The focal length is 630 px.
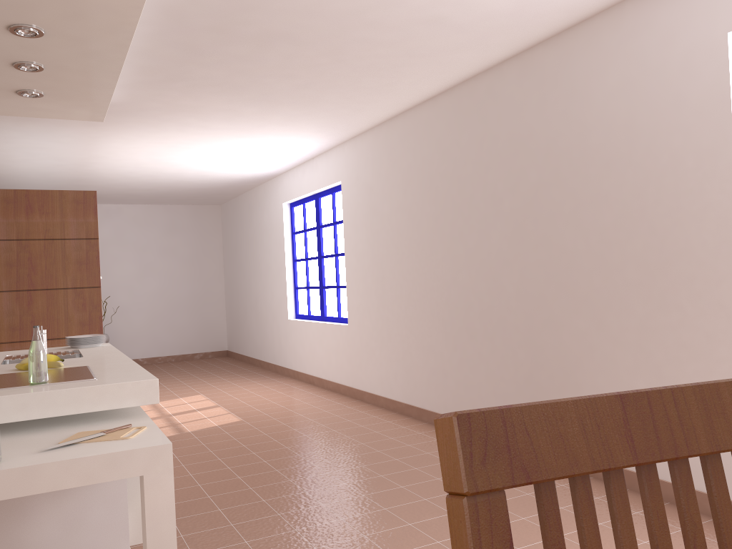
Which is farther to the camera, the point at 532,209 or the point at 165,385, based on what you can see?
the point at 165,385

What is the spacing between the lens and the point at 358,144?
5.91 metres

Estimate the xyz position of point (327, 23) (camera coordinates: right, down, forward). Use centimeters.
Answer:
(-20, -131, 331)

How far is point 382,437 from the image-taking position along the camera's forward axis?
181 inches

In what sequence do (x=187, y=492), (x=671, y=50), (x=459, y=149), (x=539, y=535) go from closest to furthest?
(x=539, y=535) < (x=671, y=50) < (x=187, y=492) < (x=459, y=149)

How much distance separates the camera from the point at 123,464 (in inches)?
80.0

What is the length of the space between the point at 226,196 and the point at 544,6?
22.7 feet

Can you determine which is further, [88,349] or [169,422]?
[169,422]

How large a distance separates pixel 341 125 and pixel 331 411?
251 cm

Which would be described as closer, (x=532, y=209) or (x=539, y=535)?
(x=539, y=535)

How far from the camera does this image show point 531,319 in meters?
3.91

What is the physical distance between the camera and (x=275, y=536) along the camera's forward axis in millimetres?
2901

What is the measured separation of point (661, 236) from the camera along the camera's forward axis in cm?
307

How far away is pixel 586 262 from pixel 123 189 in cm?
663

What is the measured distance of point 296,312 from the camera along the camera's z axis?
7818mm

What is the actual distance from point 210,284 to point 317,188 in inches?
167

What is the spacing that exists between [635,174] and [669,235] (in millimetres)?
369

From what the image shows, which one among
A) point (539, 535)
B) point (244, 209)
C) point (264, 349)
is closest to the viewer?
point (539, 535)

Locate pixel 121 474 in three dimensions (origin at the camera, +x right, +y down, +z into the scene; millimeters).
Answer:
(-781, 639, 2027)

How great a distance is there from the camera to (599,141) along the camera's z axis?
3381 mm

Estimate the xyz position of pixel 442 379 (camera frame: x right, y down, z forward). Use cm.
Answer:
(58, 79, 481)

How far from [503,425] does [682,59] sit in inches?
120

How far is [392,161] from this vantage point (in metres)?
5.35
